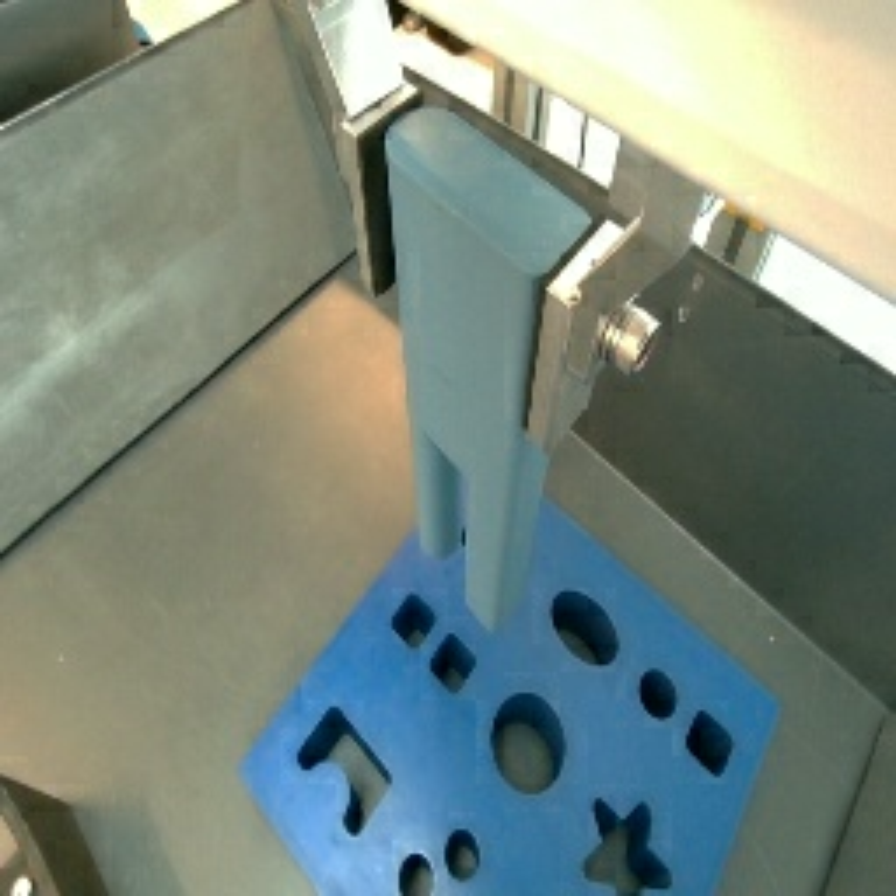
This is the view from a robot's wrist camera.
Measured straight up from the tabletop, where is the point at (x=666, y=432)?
4.7 cm
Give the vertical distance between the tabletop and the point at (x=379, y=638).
4.8 cm
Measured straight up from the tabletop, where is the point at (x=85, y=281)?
7.4 cm
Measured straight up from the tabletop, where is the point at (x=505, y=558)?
23.2 cm
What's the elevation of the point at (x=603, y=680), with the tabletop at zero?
4.9 cm
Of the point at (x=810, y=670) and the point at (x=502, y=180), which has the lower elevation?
the point at (x=810, y=670)
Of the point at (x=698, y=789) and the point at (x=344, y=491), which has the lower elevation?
the point at (x=344, y=491)
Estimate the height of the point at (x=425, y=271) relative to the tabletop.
30.1 cm
